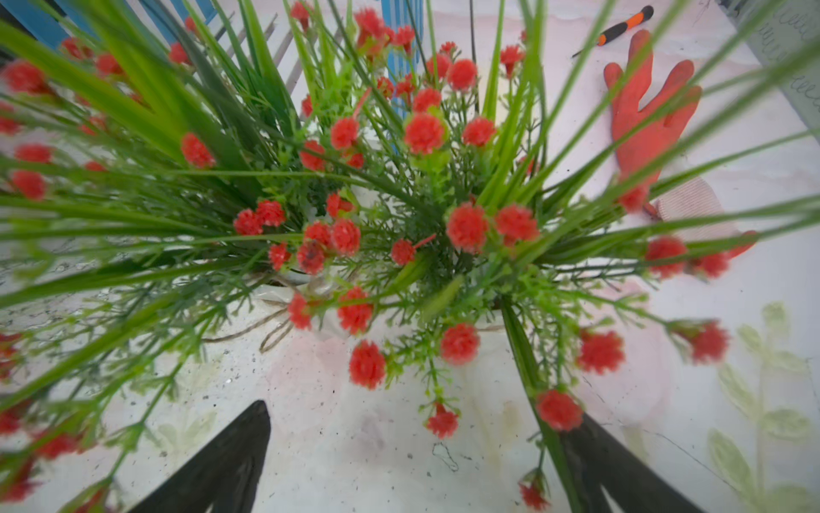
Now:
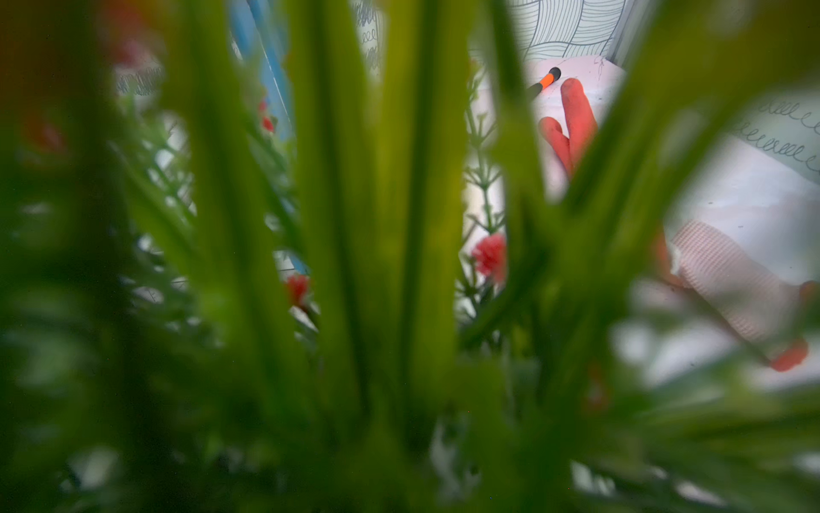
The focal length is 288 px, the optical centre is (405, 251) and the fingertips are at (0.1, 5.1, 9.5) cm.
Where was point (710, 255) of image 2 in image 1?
[691, 200]
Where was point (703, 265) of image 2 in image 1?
[680, 205]
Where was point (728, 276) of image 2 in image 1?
[695, 215]
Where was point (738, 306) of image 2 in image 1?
[687, 234]
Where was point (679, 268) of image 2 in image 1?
[656, 201]
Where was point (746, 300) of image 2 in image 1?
[696, 227]
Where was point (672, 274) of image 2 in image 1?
[650, 204]
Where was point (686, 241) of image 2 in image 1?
[678, 188]
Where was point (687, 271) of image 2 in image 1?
[662, 205]
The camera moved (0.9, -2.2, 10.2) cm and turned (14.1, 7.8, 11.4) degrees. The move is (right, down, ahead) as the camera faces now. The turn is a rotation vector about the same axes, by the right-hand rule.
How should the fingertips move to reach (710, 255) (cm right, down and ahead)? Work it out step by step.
Match in image 1: (691, 200)
Lens distortion: small
Without the rotation = (691, 200) rotated by (-14.1, -7.8, -11.4) degrees = (608, 228)
Parallax in x = 608 - 710 = -102 px
Pixels from centre = 608 - 405 = 203 px
Depth = (focal length * move right - pixels from centre * move ahead) / parallax = (288 * 0.9 - 203 * 10.2) / (-102) = (259.2 - 2070.6) / (-102) = -1811.4 / (-102) = 17.8 cm
Right of the camera = (x - centre x) * depth / focal length = (710 - 405) * 17.8 / 288 = 18.9 cm
Down from the camera = (y - centre y) * depth / focal length = (255 - 251) * 17.8 / 288 = 0.2 cm
Offset = (right, down, depth) - fingertips = (18.9, 0.2, 17.8) - (0.1, 5.1, 9.5) = (18.8, -4.9, 8.3) cm
If I closed now, would that point be between the fingertips? no
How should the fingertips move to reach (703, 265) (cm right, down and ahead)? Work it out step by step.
Match in image 1: (680, 205)
Lens distortion: small
Without the rotation = (680, 205) rotated by (-14.1, -7.8, -11.4) degrees = (602, 234)
Parallax in x = 602 - 703 = -101 px
Pixels from centre = 602 - 405 = 197 px
Depth = (focal length * move right - pixels from centre * move ahead) / parallax = (288 * 0.9 - 197 * 10.2) / (-101) = (259.2 - 2009.4) / (-101) = -1750.2 / (-101) = 17.3 cm
Right of the camera = (x - centre x) * depth / focal length = (703 - 405) * 17.3 / 288 = 17.9 cm
Down from the camera = (y - centre y) * depth / focal length = (265 - 251) * 17.3 / 288 = 0.8 cm
Offset = (right, down, depth) - fingertips = (17.9, 0.8, 17.3) - (0.1, 5.1, 9.5) = (17.8, -4.3, 7.8) cm
If I closed now, would that point be between the fingertips? no
